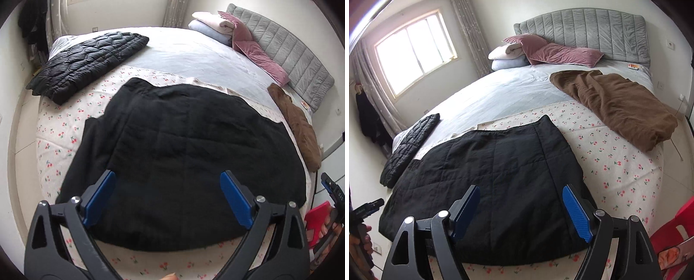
(1) In this picture, how far from the camera is pixel (91, 164)?
Solution: 164 millimetres.
(2) In this picture, how far from the camera is pixel (68, 55)?
Solution: 311 millimetres.
(3) In this picture, how far from the camera is the black puffer jacket @ (86, 64)?
Solution: 317 millimetres.
(4) In this picture, how far from the camera is the black quilted coat @ (190, 155)?
Solution: 211 millimetres.
(5) In this picture, how far from the camera is pixel (153, 224)?
Solution: 138 millimetres.
(6) In this picture, how far from the camera is pixel (114, 43)?
Solution: 436 millimetres.
